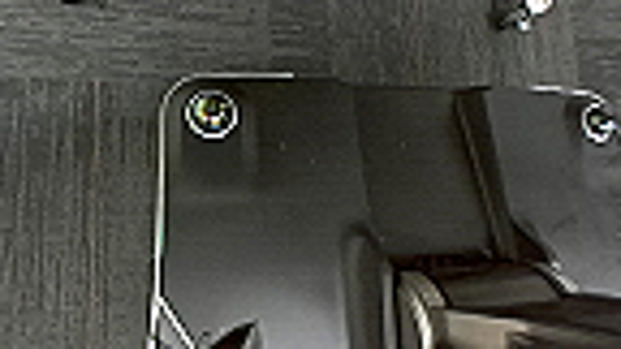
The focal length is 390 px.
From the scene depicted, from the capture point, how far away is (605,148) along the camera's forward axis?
1.855 ft

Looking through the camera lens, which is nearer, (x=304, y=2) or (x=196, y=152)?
(x=196, y=152)

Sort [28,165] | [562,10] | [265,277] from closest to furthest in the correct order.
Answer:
[265,277] < [28,165] < [562,10]

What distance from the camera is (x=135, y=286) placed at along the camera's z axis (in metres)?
0.646

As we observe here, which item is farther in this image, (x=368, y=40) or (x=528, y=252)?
(x=368, y=40)

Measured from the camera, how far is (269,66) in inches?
29.83

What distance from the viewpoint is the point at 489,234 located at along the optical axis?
512mm

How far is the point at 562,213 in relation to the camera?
0.517m

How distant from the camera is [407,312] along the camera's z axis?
37.2 cm

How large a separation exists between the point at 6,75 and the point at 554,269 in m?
0.853

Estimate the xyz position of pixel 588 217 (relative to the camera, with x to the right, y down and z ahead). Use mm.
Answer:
(380, 59, 525)

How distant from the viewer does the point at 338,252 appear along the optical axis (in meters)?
0.433

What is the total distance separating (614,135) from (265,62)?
0.595 m

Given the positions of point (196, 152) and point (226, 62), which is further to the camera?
point (226, 62)

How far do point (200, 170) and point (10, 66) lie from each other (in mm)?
477

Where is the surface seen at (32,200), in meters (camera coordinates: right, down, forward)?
(-0.454, 0.042, 0.626)

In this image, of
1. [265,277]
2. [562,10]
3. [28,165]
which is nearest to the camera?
[265,277]

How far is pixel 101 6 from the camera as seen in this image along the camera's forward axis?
2.286 ft

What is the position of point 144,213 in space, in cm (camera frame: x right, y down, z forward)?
(-28.7, 6.7, 66.5)

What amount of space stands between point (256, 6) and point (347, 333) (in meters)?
0.639

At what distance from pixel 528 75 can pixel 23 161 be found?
1.050 metres

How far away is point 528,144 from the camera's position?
53.8 centimetres

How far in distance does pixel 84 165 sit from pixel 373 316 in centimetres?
54.0
